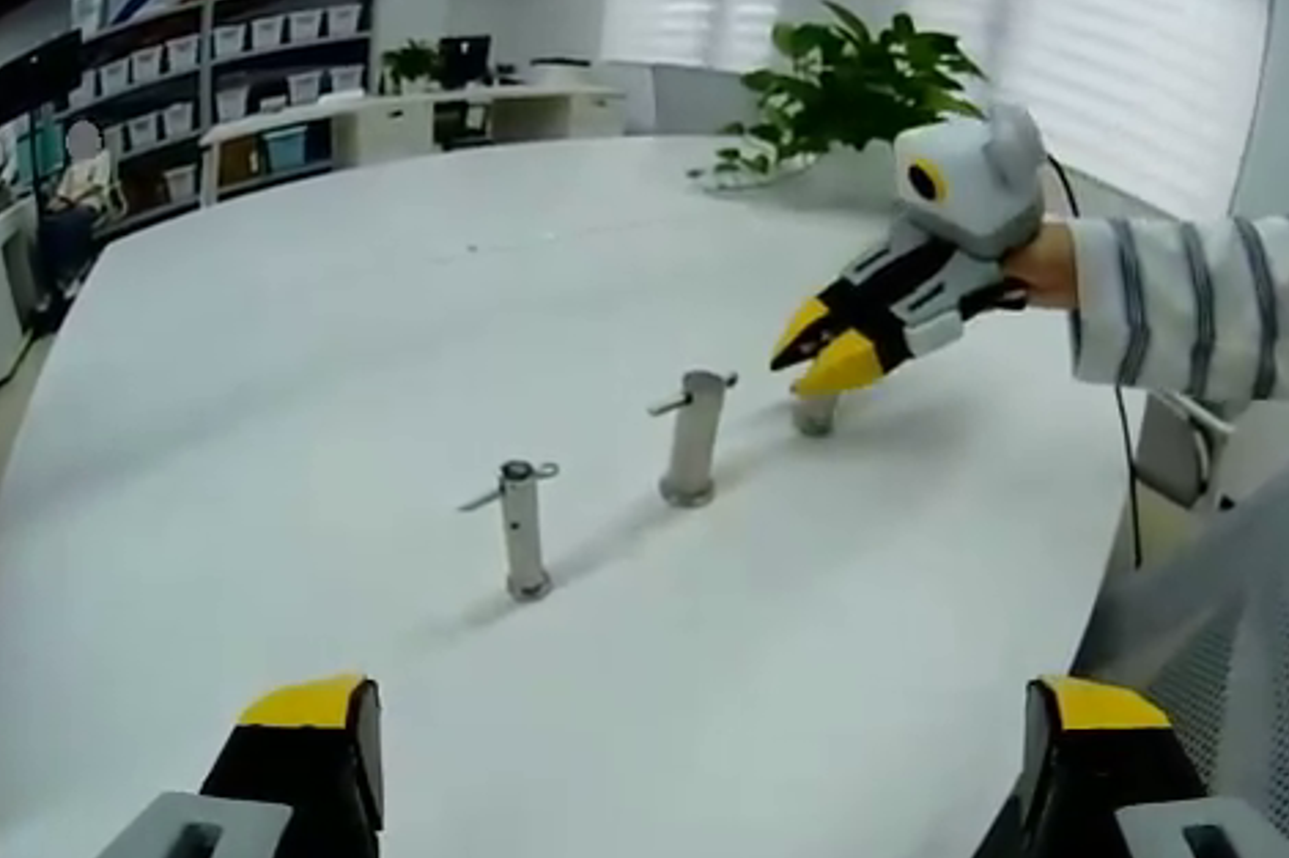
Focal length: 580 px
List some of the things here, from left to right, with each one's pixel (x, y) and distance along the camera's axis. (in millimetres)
1. green potted plant: [415, 64]; 2477 mm
2. black monitor: [462, 58]; 2850 mm
3. green potted plant: [840, 83]; 782 mm

